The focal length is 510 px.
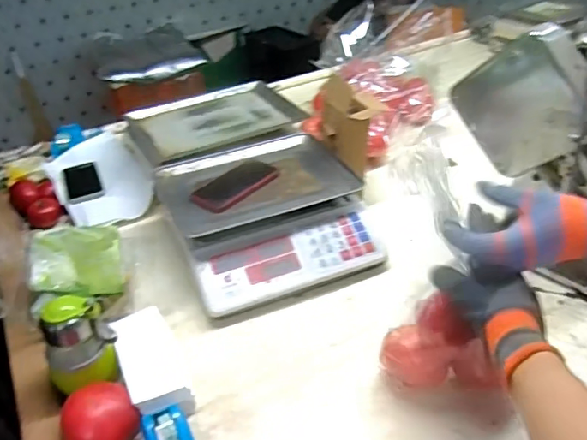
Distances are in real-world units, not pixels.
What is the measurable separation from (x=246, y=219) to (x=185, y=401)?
304 millimetres

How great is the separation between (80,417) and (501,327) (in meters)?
0.477

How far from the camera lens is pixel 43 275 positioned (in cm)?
75.3

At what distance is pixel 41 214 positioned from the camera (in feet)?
3.220

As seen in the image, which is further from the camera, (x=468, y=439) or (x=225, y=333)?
(x=225, y=333)

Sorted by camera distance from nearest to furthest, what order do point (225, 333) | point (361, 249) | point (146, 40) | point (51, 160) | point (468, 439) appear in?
point (468, 439), point (225, 333), point (361, 249), point (51, 160), point (146, 40)

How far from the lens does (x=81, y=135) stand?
1225mm

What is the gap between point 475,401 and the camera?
65.5cm

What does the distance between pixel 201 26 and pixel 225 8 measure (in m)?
0.159

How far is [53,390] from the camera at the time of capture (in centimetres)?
65.7

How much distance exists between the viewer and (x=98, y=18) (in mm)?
2465

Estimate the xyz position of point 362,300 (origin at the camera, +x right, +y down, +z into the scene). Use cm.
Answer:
(10.7, 12.6, 80.2)

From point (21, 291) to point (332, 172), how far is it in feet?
1.760

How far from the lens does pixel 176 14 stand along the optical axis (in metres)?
2.629

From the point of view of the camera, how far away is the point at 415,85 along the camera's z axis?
1.216 metres

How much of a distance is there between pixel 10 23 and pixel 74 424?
233.0cm

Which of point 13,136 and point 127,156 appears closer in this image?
point 127,156

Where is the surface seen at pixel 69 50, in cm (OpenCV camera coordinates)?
(-110.7, -83.8, 249.0)

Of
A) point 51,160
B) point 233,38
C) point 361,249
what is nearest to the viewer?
point 361,249

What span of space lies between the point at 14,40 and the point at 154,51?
677 mm

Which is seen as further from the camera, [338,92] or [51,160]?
[51,160]

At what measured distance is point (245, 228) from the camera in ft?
2.700

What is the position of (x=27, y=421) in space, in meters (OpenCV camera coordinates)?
(-0.332, 0.252, 0.626)
